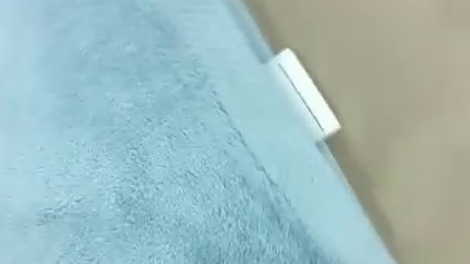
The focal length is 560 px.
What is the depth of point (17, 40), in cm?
17.3
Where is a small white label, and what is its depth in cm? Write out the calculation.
Pixel: (296, 81)
Opposite edges: (278, 53), (330, 135)
Size in the image = √((330 - 278)² + (135 - 53)²) = 97 px
Physical size ≈ 3.2 cm
Distance = focal length · physical size / size in the image = 560 · 3.2 / 97 = 18.5 cm
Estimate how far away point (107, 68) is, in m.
0.176
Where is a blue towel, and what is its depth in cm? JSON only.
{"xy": [42, 127], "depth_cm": 17.9}
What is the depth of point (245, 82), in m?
0.177
